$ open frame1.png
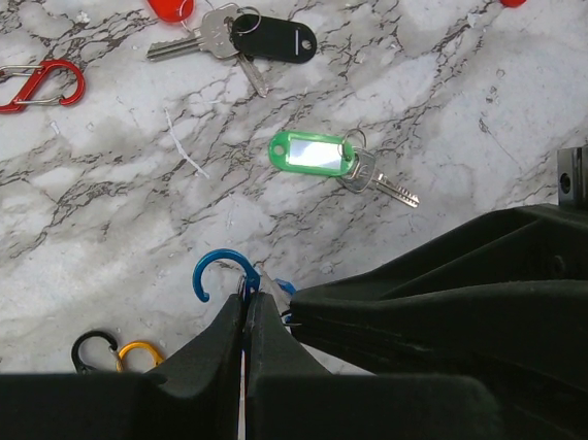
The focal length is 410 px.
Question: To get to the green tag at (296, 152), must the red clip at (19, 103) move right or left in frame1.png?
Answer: right

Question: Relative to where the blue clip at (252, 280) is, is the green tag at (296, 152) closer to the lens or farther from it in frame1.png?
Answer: farther

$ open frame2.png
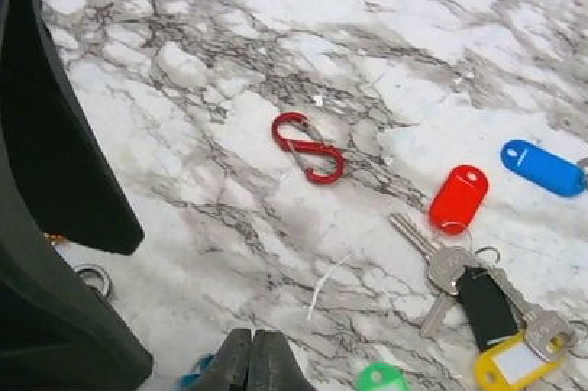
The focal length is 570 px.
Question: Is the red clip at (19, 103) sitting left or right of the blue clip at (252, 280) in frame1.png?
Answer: left

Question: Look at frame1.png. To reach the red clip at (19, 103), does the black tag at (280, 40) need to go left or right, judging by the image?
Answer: left

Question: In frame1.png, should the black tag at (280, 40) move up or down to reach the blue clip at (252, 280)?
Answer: down

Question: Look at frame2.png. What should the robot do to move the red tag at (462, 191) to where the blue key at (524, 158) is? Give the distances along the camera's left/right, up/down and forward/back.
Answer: 1.5 inches right, 0.8 inches up, 0.5 inches forward

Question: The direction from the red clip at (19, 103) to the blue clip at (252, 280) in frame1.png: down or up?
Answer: down

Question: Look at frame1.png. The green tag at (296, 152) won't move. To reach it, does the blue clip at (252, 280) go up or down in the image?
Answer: up

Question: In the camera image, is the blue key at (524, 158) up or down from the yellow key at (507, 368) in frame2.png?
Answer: up

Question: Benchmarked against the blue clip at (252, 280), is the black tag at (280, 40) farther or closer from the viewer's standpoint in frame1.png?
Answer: farther

